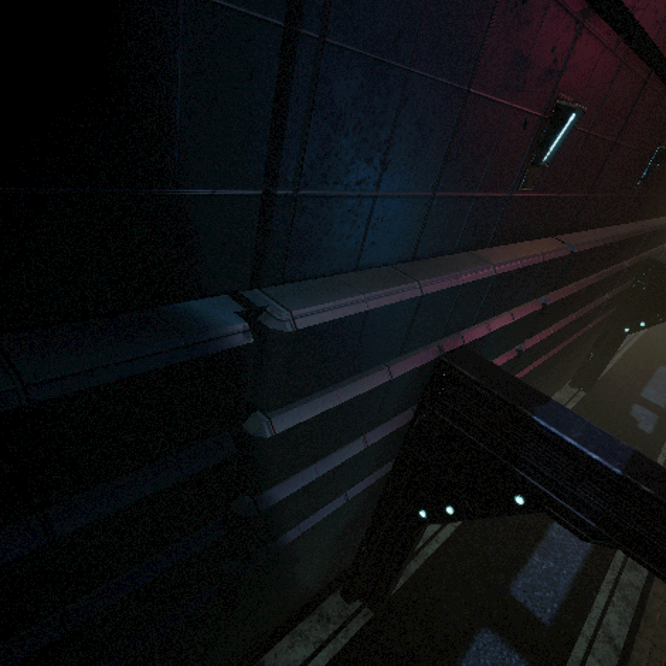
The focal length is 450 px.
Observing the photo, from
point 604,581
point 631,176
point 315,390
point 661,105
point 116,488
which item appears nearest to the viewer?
point 116,488

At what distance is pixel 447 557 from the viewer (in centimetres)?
845

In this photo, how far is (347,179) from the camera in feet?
9.79

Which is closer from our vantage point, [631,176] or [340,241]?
[340,241]

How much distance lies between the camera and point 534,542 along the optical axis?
30.3ft

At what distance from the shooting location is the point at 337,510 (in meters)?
5.33

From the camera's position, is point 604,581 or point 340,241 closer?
point 340,241

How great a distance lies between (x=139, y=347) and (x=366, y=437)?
316 centimetres

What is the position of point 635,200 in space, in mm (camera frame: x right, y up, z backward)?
(6232, 2703, -9191)

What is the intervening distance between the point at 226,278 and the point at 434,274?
2.30m

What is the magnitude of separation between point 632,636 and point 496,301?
7436 mm

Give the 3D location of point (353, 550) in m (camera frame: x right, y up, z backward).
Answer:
(0.36, -3.77, -7.53)

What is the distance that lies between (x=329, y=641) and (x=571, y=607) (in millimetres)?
4851

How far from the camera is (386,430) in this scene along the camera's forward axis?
5.22m

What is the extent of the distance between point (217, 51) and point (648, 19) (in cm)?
472

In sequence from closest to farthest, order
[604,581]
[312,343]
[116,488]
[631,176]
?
1. [116,488]
2. [312,343]
3. [631,176]
4. [604,581]

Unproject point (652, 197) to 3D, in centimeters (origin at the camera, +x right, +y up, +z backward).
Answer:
(739, 310, -1030)

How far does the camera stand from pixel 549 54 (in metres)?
3.96

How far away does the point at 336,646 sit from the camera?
21.9 ft

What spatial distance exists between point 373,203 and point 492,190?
1.81 metres

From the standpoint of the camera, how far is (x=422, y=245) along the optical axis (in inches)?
160

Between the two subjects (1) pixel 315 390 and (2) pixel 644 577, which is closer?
(1) pixel 315 390

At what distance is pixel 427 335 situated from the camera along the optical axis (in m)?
4.57
